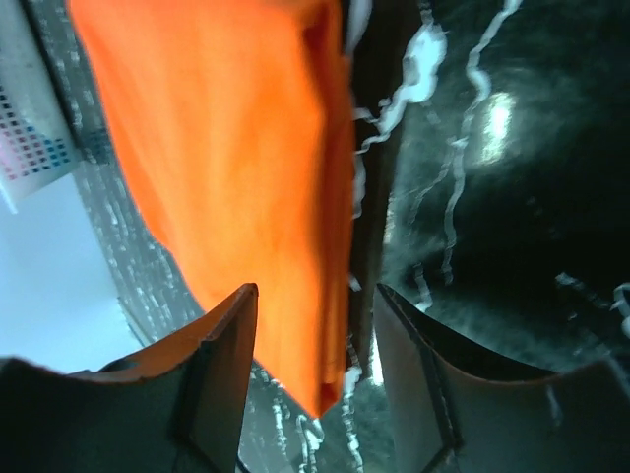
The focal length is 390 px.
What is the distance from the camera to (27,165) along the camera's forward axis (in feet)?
1.657

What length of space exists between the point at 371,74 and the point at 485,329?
0.304 feet

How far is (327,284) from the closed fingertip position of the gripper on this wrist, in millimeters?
18

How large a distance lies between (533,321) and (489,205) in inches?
1.48

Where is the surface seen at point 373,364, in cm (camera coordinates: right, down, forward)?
(2.7, 6.0, 18.9)

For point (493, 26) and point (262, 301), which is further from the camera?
point (262, 301)

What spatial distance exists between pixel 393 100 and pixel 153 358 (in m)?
0.100

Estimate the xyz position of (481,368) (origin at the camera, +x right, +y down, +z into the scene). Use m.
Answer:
(0.030, 0.023, 0.070)

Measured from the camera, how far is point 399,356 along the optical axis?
102 mm

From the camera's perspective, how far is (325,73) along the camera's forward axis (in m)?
0.117

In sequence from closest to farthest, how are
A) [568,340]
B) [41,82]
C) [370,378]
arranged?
[568,340] → [370,378] → [41,82]

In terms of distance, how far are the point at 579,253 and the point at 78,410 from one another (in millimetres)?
110

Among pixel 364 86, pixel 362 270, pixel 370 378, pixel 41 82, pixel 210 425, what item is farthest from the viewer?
pixel 41 82

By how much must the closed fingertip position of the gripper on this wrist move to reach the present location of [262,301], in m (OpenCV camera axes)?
(-0.028, 0.012, 0.054)

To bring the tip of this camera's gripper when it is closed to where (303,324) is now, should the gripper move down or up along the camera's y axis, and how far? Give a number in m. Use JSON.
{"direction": "down", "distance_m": 0.020}

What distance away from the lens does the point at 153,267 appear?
48.2 cm

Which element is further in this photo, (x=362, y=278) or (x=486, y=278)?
(x=362, y=278)

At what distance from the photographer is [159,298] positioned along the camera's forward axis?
52.1cm

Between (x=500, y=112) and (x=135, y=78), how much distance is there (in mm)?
191

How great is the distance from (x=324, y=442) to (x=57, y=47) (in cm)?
48.8

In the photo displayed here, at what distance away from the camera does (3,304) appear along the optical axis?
2.476 feet

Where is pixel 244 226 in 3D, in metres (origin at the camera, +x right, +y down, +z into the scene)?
(-0.035, -0.007, 0.181)

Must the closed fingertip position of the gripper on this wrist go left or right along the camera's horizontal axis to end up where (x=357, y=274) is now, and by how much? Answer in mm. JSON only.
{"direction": "right", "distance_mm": 19}

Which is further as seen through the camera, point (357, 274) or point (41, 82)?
point (41, 82)

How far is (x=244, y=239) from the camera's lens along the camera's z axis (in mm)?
187

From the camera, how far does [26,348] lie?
815mm

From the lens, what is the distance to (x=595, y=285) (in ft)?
0.320
